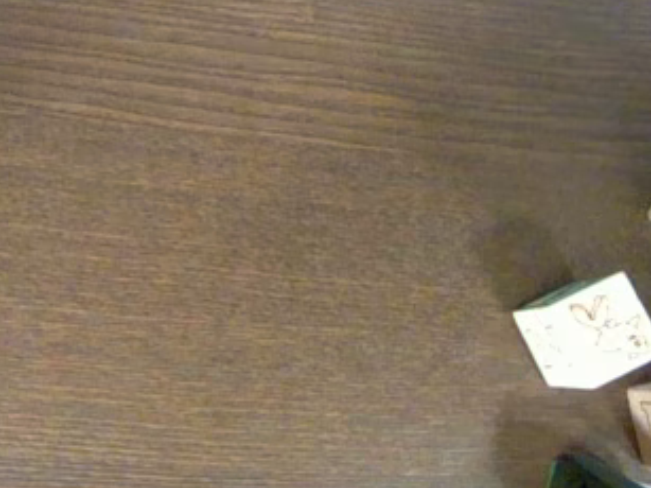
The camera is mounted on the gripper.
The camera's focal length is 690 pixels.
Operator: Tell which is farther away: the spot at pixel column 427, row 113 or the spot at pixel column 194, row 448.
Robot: spot at pixel column 427, row 113
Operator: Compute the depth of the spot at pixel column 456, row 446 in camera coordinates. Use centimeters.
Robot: 26.4
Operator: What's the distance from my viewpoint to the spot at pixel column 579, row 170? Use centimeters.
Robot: 29.5
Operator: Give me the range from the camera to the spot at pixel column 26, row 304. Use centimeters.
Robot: 24.6
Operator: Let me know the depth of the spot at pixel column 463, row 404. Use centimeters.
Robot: 26.8
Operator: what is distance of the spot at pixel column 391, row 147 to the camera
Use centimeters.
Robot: 28.3
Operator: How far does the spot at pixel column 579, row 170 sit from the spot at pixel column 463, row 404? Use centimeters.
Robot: 10.5
